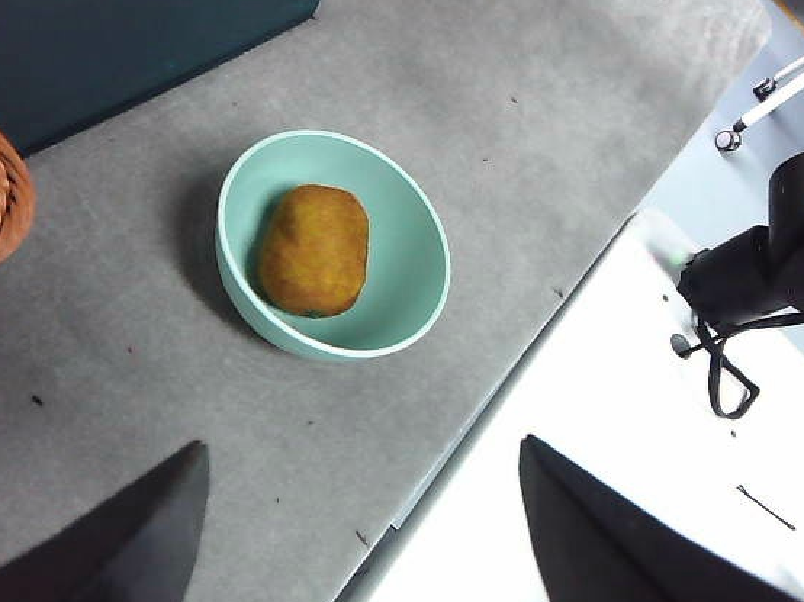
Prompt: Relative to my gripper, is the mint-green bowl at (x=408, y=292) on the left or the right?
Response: From what I can see, right.

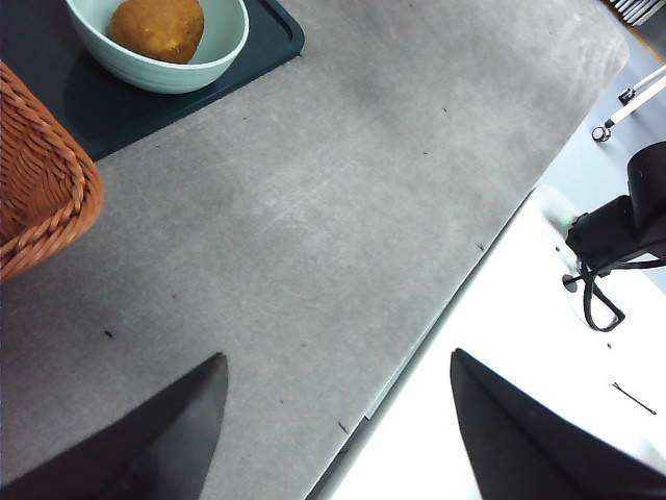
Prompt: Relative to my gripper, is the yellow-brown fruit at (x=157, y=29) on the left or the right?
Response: From what I can see, left.

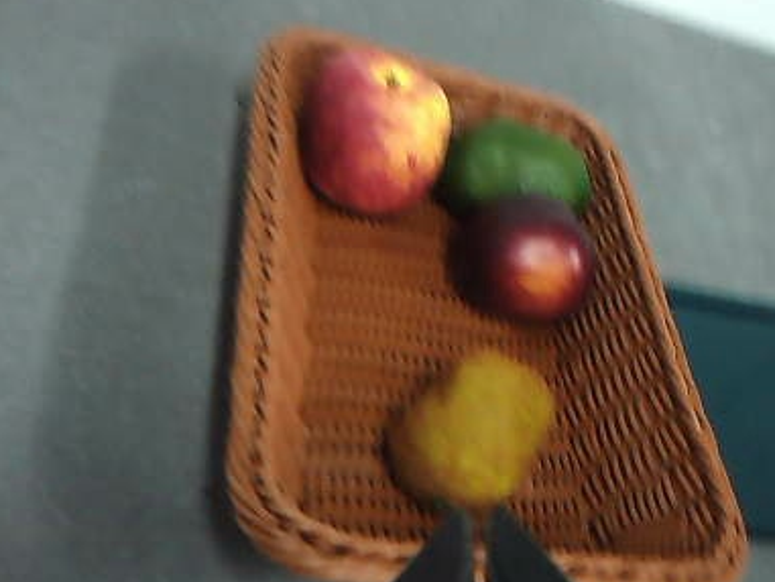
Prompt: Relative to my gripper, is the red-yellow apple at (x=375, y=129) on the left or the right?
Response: From what I can see, left.

